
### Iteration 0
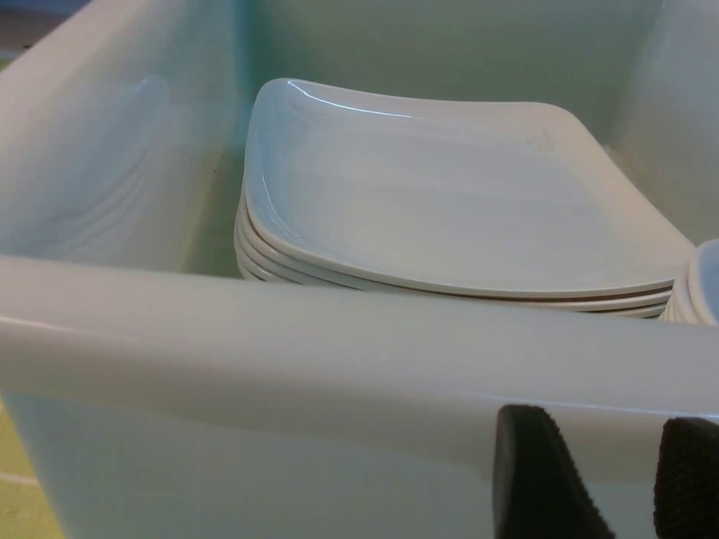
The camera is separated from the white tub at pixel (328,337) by 13cm.
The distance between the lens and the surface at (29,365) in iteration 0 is 12cm.

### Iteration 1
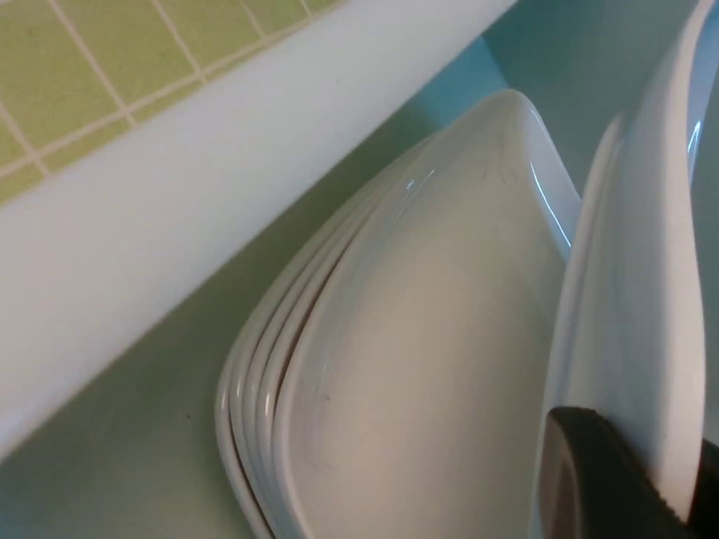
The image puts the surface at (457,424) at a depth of 26cm.
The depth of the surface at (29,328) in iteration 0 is 12cm.
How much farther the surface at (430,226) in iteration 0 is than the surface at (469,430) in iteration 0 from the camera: 25cm.
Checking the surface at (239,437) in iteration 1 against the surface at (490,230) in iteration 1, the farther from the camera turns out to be the surface at (490,230) in iteration 1.
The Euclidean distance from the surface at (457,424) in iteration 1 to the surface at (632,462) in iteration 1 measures 17cm.
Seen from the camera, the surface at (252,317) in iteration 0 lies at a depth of 13cm.
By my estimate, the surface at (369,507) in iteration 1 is 22cm from the camera.
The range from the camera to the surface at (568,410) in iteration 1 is 11cm.
